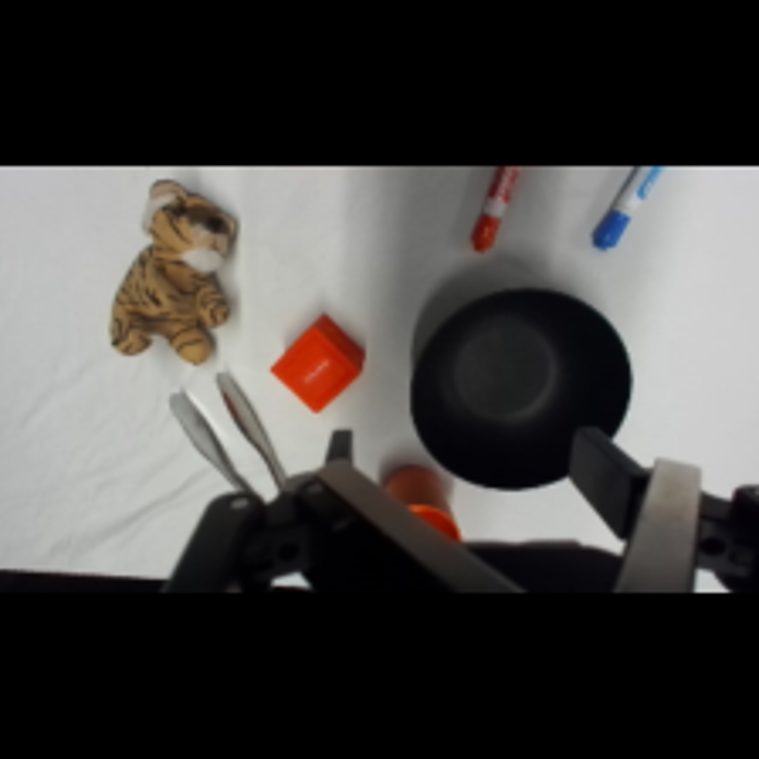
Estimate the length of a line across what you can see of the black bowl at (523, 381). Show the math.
Real size ~ 17.4 cm
Edges: (443, 464), (594, 313)
Apparent size = sqrt((594 - 443)**2 + (464 - 313)**2) = 214 px
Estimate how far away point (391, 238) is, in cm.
35.7
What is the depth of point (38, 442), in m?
0.44
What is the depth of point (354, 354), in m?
0.37
